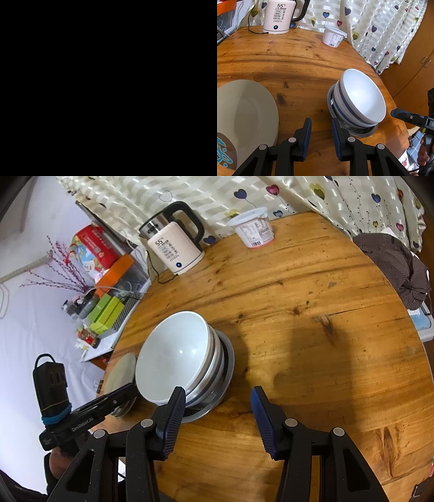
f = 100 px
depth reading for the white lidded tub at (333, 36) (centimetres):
41
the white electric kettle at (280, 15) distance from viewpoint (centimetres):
31
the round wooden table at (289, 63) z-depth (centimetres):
26
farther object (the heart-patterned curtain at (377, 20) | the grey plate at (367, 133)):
heart-patterned curtain
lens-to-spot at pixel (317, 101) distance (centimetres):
21
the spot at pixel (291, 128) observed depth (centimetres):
15
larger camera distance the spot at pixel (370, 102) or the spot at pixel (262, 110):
spot at pixel (370, 102)
